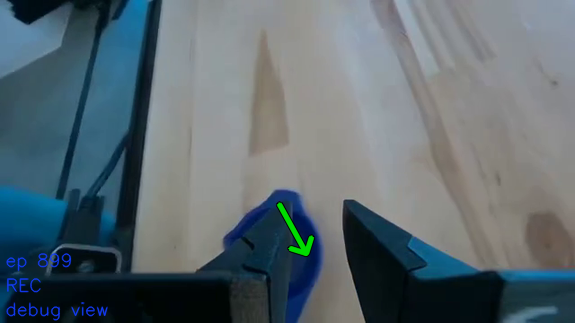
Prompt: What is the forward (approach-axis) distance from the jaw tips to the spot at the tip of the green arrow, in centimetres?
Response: ~3.0 centimeters.

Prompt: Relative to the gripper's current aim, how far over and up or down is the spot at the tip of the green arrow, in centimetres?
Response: 0.4 centimeters left and 4.2 centimeters down.

